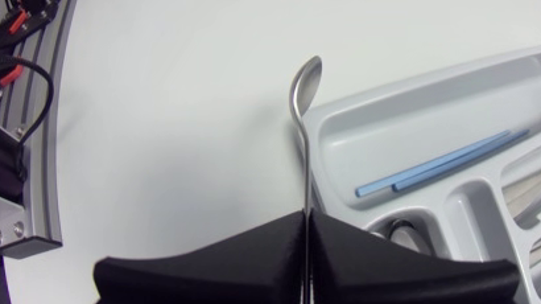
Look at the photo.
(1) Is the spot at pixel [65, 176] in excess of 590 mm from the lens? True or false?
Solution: false
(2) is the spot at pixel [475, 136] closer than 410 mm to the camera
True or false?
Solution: true
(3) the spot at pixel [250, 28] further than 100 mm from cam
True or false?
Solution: true
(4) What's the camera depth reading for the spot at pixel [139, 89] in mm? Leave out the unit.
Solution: 279
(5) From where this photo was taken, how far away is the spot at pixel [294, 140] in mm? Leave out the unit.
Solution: 246
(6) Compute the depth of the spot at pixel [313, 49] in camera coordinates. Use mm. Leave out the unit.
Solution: 281
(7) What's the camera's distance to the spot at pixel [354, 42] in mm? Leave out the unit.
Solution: 281
